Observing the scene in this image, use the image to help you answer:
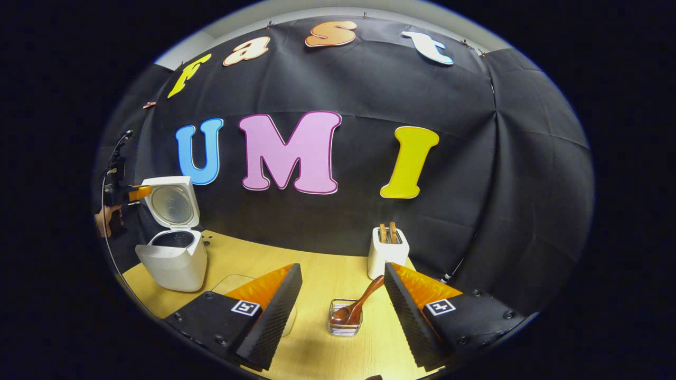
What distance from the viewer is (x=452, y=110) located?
45.7cm

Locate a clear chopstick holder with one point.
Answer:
(343, 319)

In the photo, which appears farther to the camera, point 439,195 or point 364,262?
point 364,262

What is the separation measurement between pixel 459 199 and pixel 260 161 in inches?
30.50

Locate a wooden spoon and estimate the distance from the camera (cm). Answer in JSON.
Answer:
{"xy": [359, 303], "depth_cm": 30.7}

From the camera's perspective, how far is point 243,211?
25.27 inches

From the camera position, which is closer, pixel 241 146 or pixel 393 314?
pixel 393 314

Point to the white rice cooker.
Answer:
(171,261)

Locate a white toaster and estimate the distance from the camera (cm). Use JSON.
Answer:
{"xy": [388, 250], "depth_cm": 49.4}

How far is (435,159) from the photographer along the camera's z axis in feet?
1.752

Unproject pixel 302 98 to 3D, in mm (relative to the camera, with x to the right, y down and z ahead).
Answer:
(-118, -357, 464)

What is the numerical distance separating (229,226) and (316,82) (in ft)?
2.598

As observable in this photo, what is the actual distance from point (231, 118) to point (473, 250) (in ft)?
3.677

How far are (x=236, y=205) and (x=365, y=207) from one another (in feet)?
1.756

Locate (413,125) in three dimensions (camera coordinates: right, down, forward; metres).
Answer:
(0.253, -0.269, 0.493)

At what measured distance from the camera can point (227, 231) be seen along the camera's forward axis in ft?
2.337

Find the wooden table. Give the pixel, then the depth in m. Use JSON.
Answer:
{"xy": [317, 263], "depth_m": 0.641}

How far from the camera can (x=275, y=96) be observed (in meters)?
0.455

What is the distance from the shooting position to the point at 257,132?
19.45 inches

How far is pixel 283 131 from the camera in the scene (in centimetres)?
50.0

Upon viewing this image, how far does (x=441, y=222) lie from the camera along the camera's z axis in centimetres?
60.3
